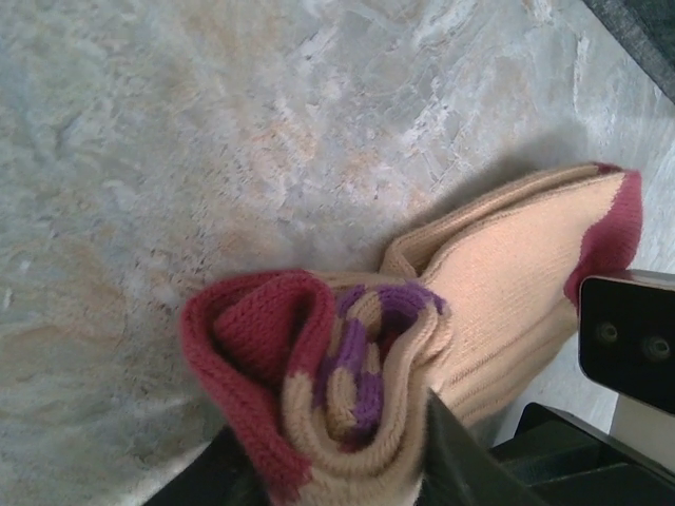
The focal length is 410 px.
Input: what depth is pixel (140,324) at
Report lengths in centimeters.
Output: Pixel (140,324) is at a depth of 7.6 centimeters.
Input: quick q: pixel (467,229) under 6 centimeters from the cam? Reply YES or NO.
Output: NO
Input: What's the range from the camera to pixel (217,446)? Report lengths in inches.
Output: Relative to the camera, pixel (217,446) sits at a depth of 2.5 inches.
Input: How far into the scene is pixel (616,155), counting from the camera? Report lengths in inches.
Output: Pixel (616,155) appears at a camera distance of 7.1 inches.
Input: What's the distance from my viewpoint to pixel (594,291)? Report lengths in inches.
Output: From the viewpoint of this photo, pixel (594,291) is 5.8 inches away.
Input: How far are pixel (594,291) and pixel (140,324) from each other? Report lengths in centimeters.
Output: The real-world distance between pixel (594,291) and pixel (140,324) is approximately 14.6 centimeters.
